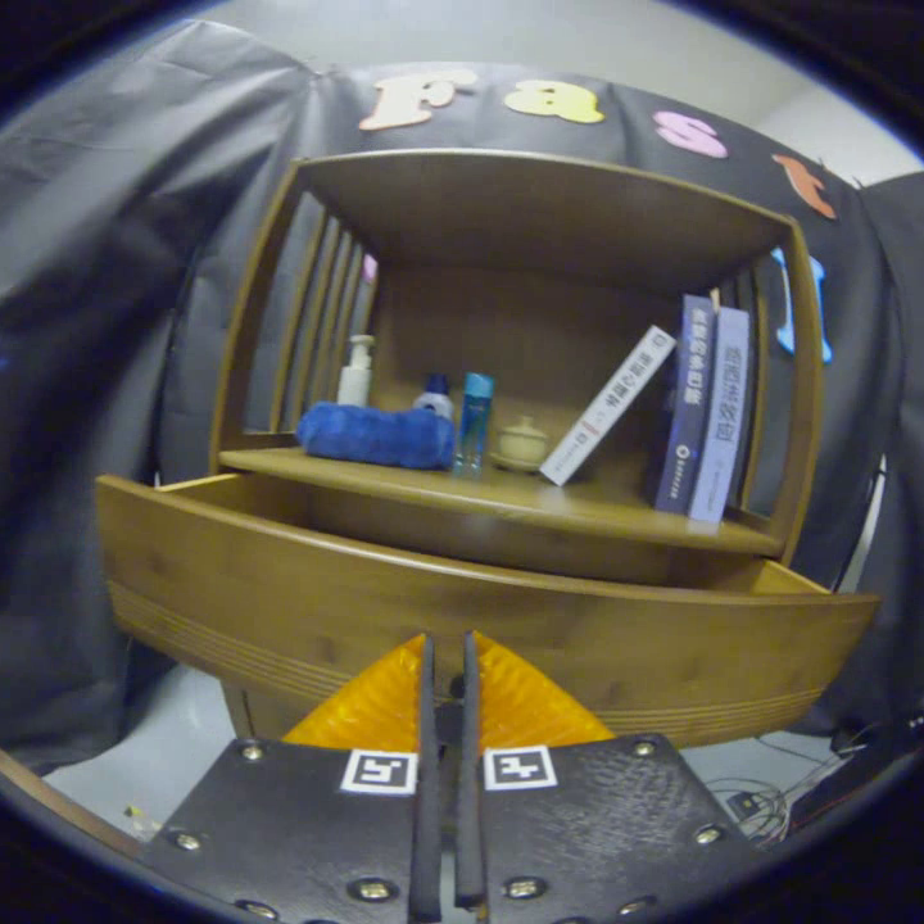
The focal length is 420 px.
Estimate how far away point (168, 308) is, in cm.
59.4
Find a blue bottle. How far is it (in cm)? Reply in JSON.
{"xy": [478, 383], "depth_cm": 55.4}
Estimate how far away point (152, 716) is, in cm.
56.5
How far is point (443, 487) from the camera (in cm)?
36.3
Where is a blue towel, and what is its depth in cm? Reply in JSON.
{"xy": [358, 434], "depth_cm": 41.7}
